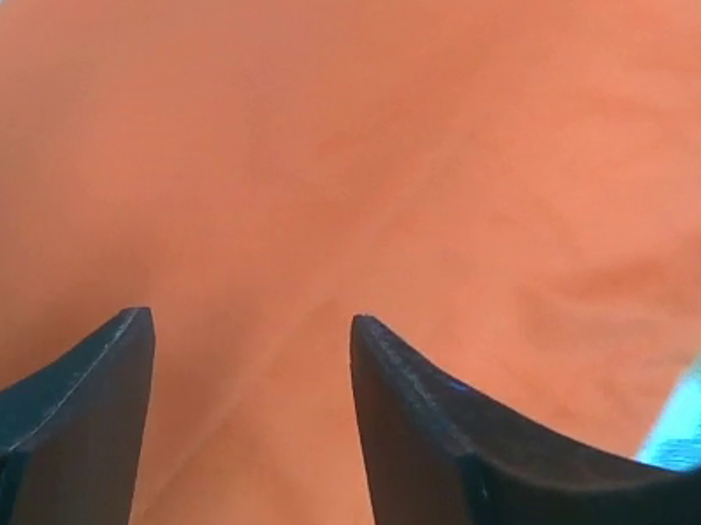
the cloth at (375, 116) depth value - 24.1 centimetres
point (462, 53) depth value - 25.8 centimetres
point (383, 425) depth value - 11.4 centimetres
point (164, 136) depth value - 20.2 centimetres
point (166, 86) depth value - 20.0 centimetres
